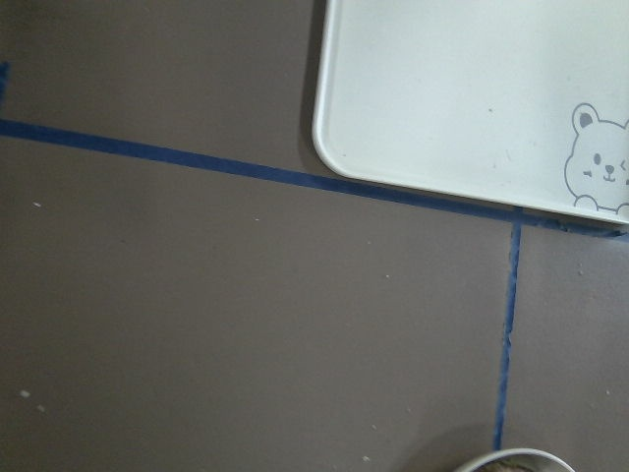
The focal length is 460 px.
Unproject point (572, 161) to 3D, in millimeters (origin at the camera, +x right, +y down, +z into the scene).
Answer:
(239, -72, 424)

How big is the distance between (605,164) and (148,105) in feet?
1.358

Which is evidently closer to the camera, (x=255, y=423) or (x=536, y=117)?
(x=255, y=423)

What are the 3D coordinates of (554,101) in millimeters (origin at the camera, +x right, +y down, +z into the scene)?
(221, -126, 420)

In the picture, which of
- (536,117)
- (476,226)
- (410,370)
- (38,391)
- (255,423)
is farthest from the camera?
(536,117)

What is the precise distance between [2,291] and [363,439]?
0.263m

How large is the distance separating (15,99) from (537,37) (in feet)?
1.379

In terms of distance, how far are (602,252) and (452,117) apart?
0.206 m

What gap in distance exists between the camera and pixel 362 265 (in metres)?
0.349

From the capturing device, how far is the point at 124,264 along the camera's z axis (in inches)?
11.53

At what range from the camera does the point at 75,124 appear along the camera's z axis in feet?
0.939

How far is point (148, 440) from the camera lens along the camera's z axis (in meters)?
0.295

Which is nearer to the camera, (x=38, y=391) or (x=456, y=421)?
(x=38, y=391)

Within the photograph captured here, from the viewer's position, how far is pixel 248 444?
31.6 centimetres

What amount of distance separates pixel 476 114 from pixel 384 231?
133 mm

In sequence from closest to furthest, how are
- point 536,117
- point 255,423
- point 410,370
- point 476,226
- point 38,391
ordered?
point 38,391 → point 255,423 → point 410,370 → point 476,226 → point 536,117

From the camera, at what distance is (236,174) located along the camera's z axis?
12.56 inches

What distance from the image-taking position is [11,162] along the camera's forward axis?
0.898 ft

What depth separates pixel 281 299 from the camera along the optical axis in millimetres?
327

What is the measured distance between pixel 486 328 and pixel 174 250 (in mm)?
262

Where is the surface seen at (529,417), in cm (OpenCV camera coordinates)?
(18.8, 15.7, 40.0)

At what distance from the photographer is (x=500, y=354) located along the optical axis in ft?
1.285
